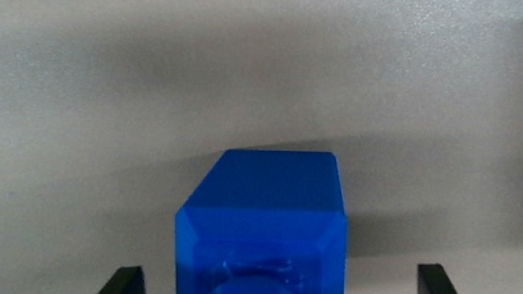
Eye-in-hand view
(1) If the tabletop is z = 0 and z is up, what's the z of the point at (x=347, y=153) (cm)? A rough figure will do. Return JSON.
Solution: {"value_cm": 0}
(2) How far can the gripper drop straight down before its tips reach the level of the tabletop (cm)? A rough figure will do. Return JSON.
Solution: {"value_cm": 5}
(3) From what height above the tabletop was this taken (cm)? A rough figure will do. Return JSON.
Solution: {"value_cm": 19}
